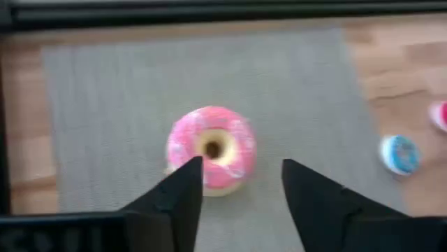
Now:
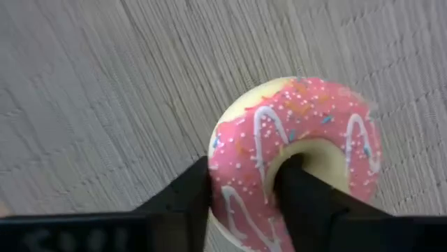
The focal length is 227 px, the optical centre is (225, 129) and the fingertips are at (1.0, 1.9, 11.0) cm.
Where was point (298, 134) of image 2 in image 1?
[210, 126]
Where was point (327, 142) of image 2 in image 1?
[224, 130]
